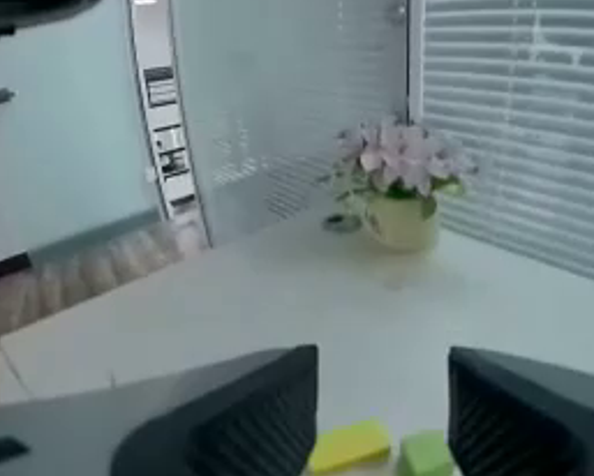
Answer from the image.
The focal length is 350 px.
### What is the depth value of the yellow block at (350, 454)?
Approx. 10.0 inches.

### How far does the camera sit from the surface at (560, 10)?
Approx. 10.9 inches.

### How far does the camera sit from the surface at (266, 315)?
Approx. 17.2 inches.

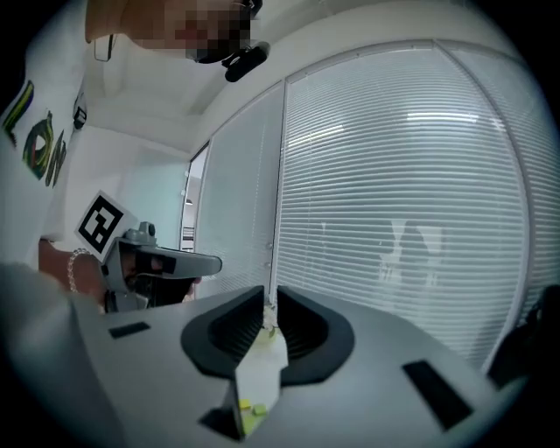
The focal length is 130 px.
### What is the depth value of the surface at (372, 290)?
Approx. 14.5 inches.

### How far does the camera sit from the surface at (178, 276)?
Approx. 4.8 inches.

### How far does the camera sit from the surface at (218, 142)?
Approx. 49.9 inches.

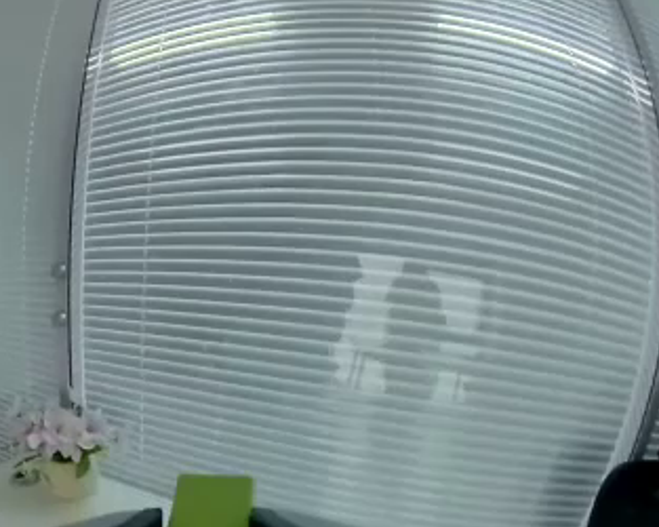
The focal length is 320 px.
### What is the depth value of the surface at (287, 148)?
Approx. 20.6 inches.

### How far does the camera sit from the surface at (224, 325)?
Approx. 19.6 inches.

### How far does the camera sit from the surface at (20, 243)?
Approx. 19.8 inches.

